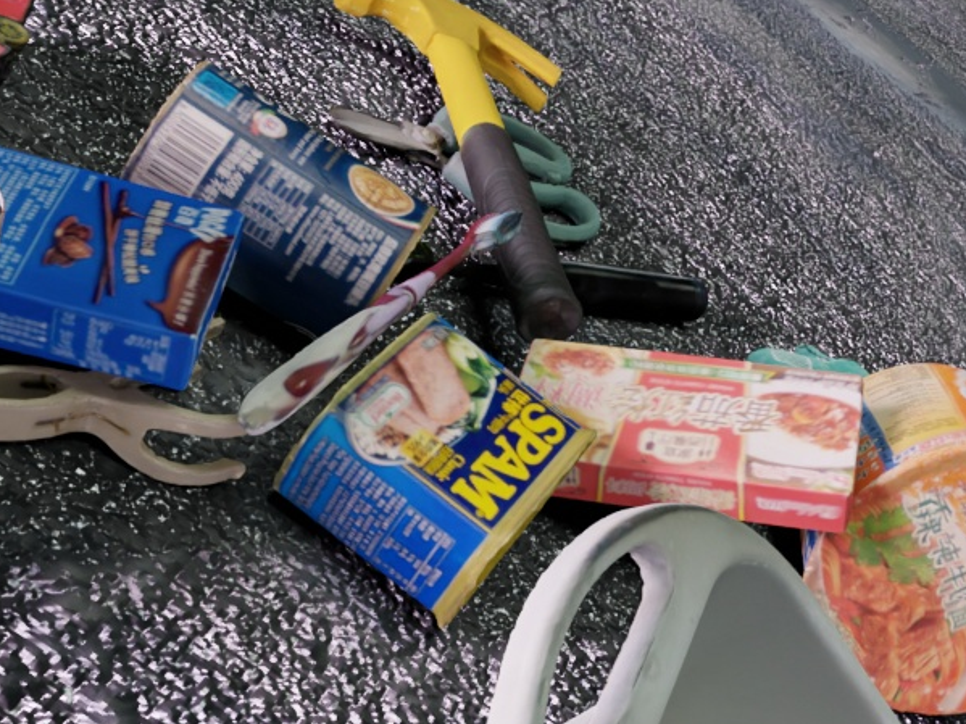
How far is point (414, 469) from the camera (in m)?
0.540
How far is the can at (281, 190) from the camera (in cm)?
61.0
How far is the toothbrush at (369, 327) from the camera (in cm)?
57.3
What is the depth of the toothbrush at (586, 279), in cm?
77.2
